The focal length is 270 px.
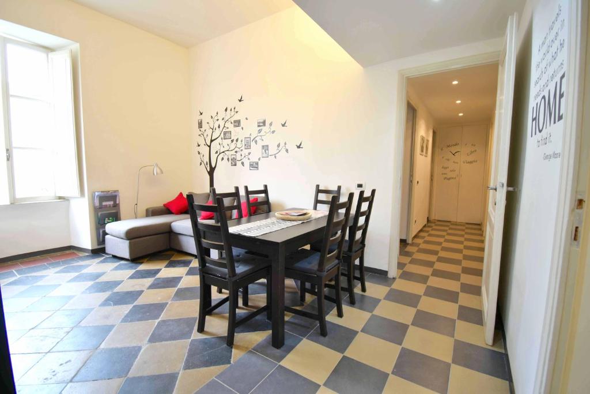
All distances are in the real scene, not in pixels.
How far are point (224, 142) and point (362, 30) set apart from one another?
278 centimetres

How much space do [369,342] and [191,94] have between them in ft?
15.6

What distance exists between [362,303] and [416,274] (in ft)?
3.42

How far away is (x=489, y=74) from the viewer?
325cm

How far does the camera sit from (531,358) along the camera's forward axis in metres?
1.10

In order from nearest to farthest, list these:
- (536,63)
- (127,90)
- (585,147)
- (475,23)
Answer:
1. (585,147)
2. (536,63)
3. (475,23)
4. (127,90)

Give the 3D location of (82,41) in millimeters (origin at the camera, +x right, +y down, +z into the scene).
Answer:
(-2772, -2018, 3494)

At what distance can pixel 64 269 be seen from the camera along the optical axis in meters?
3.14

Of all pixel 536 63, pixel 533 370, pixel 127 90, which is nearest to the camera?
pixel 533 370

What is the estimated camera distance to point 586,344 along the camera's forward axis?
0.83 metres

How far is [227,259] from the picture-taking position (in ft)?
5.73

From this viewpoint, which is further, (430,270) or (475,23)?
(430,270)

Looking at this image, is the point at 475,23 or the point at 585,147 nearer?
the point at 585,147

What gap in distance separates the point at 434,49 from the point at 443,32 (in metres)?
0.35

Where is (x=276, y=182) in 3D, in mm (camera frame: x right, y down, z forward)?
(-257, -212, 3795)

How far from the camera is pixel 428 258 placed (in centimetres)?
363

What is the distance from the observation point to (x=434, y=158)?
6.43 meters

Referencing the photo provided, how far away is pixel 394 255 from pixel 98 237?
12.8ft

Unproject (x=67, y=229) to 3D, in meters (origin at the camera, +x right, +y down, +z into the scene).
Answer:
(-3.27, 0.46, 3.85)

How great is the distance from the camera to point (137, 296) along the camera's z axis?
251 centimetres

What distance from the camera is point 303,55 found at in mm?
3434

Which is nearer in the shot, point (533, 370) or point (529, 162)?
point (533, 370)

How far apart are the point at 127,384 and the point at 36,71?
4.27m
